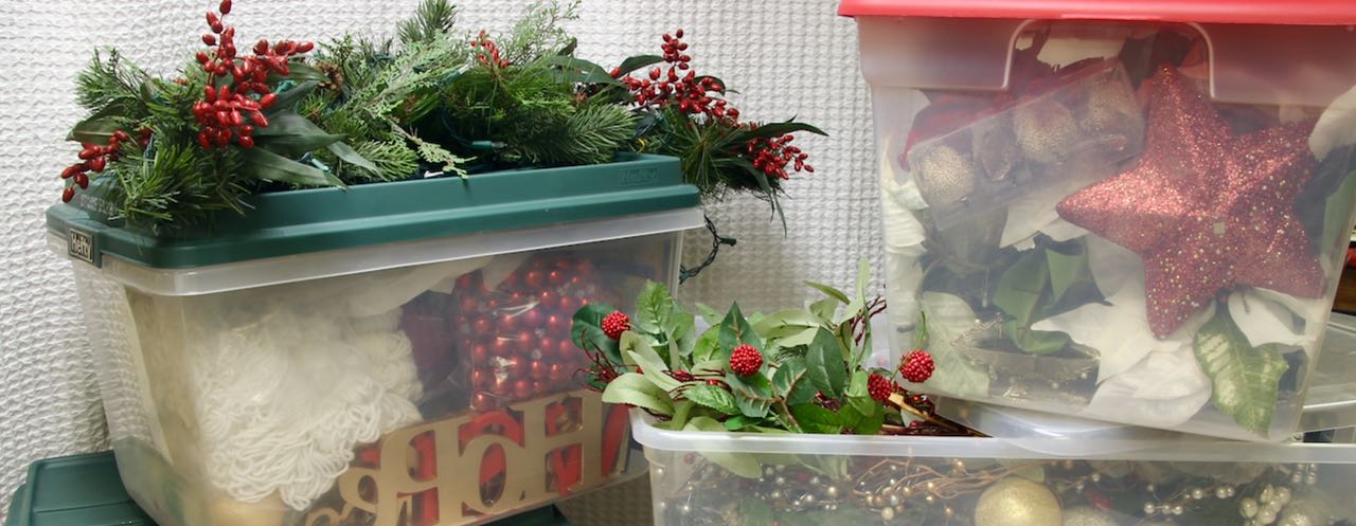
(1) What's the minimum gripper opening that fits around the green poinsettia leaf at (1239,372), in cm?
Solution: 6
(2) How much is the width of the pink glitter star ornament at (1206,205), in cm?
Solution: 18
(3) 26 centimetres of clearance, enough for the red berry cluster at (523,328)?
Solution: Yep.
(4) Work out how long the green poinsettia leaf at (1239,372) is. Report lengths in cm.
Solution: 10
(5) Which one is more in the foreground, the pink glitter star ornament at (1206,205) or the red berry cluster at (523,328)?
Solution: pink glitter star ornament
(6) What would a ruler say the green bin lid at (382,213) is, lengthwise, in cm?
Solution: 55
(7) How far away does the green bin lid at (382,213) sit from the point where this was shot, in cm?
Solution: 134
